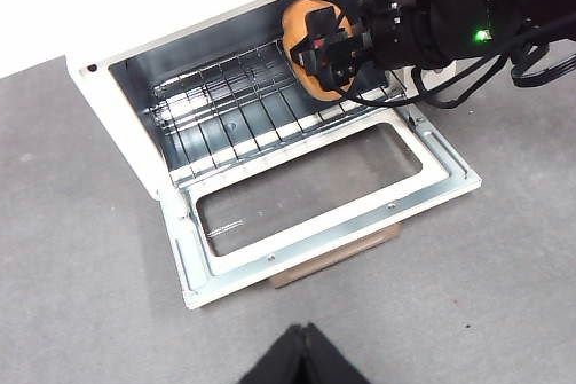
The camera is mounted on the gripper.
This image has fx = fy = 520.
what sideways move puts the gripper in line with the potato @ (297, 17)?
left: 6 millimetres

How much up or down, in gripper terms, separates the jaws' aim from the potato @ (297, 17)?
up: 92 millimetres

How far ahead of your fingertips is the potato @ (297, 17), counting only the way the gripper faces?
432 millimetres

